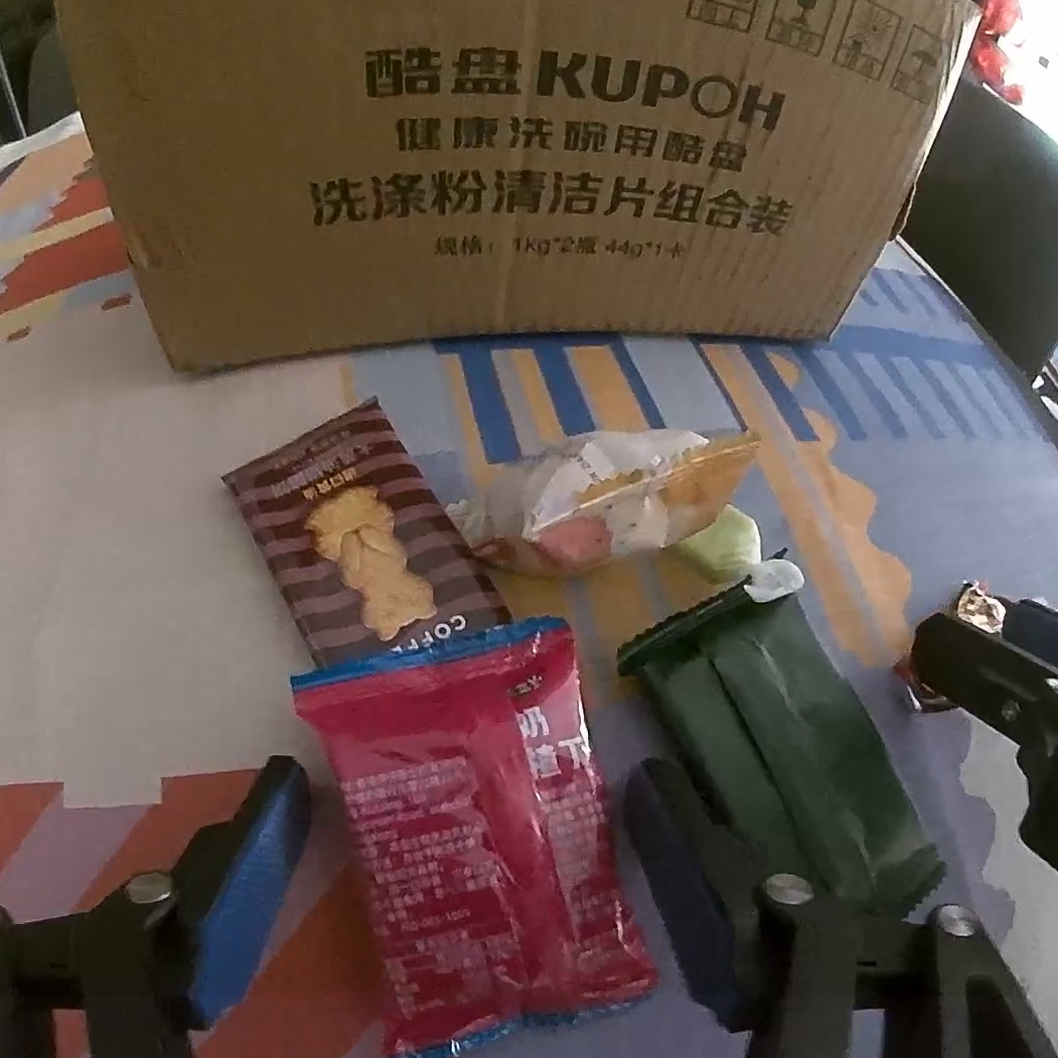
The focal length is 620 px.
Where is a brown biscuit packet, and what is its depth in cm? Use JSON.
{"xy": [371, 568], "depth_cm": 13.4}
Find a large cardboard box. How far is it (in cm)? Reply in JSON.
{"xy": [349, 136], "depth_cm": 10.9}
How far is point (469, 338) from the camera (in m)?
0.180
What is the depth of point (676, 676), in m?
0.122
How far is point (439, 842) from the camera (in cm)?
10.0
